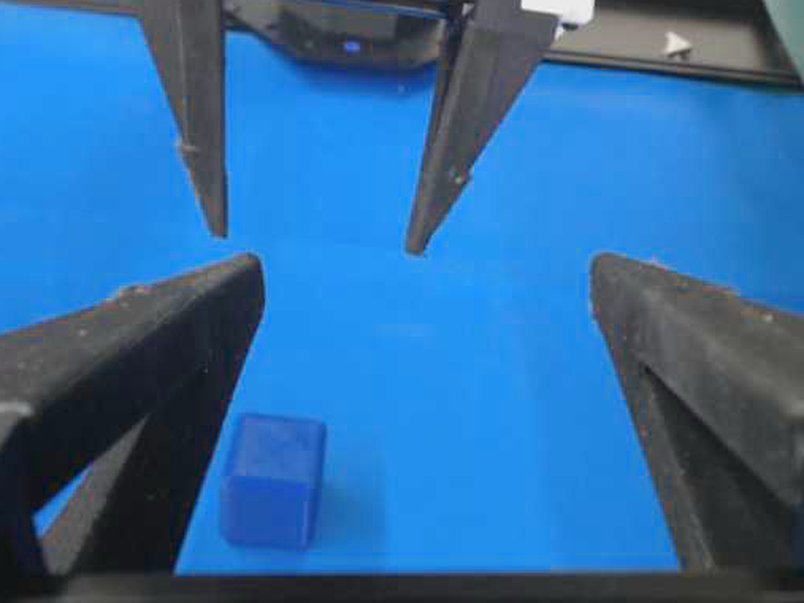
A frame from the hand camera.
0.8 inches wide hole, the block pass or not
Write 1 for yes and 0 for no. 0
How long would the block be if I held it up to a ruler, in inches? 2.2
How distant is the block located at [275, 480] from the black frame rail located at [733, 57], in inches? 23.7
